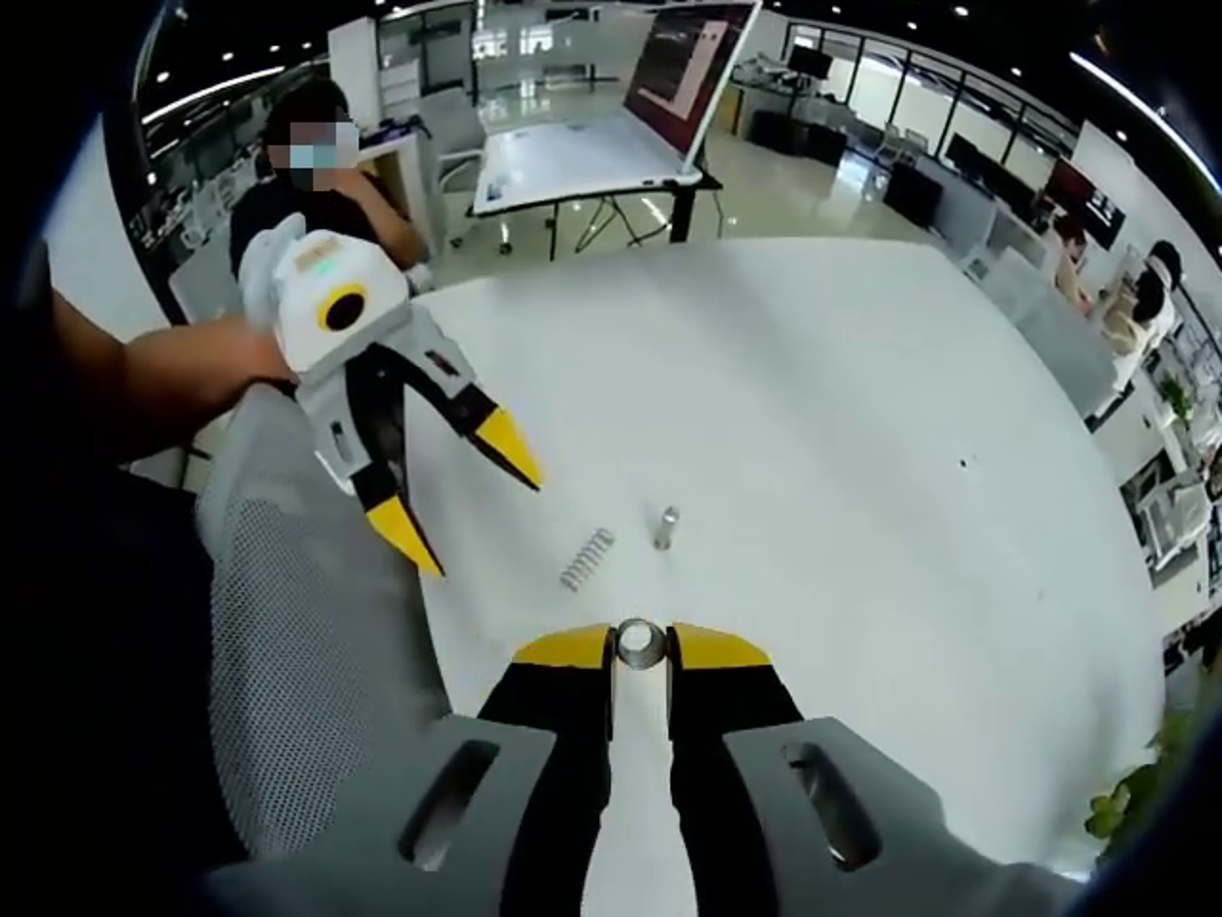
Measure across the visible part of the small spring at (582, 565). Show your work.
Physical size ≈ 5.4 cm
Edge pixels: (567, 585), (610, 531)
Size in pixels = √((610 - 567)² + (585 - 531)²) = 69 px
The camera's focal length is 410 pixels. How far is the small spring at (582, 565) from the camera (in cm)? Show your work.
Distance from the camera = focal length × physical size / size in pixels = 410 × 5.4 / 69 = 32.1 cm
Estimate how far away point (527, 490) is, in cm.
33.9
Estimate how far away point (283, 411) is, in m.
0.219
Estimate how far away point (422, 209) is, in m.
1.667
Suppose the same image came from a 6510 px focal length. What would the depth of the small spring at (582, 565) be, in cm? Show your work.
Distance from the camera = focal length × physical size / size in pixels = 6510 × 5.4 / 69 = 509.5 cm
